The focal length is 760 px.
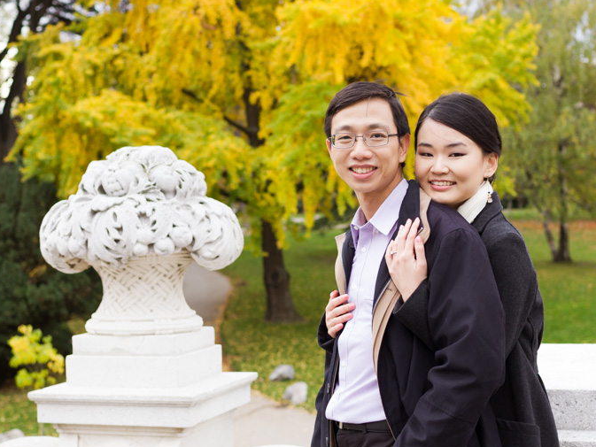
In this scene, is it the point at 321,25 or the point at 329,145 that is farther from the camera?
the point at 321,25

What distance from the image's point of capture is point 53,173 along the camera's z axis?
1226cm

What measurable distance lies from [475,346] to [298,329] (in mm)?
12176

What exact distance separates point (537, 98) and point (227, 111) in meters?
7.97

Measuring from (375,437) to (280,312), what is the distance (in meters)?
12.6

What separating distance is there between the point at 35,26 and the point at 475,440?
56.7ft

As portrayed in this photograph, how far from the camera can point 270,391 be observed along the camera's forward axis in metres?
10.3

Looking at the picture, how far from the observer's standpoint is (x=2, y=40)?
20.4 meters

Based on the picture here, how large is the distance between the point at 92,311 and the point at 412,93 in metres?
5.51

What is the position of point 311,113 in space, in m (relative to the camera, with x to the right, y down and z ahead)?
(0.18, -1.47, 10.27)

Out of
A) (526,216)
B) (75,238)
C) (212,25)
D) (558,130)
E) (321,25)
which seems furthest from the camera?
(526,216)

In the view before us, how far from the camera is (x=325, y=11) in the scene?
9955 millimetres

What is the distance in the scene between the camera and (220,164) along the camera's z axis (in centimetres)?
1129

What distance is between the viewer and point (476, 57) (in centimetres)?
1119

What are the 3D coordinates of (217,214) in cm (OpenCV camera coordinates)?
(-31, -3, 295)

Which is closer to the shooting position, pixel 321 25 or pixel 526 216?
pixel 321 25

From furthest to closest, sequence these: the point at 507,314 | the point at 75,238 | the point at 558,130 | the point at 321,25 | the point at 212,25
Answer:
the point at 558,130 > the point at 212,25 > the point at 321,25 > the point at 75,238 > the point at 507,314

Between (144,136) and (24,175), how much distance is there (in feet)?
7.28

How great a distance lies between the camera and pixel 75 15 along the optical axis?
50.4 feet

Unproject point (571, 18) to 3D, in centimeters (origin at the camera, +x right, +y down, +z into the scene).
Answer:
(646, -485, 1824)

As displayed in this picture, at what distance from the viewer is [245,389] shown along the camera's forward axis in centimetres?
312

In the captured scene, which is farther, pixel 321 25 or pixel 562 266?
pixel 562 266

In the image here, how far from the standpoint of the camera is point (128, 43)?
13.1m
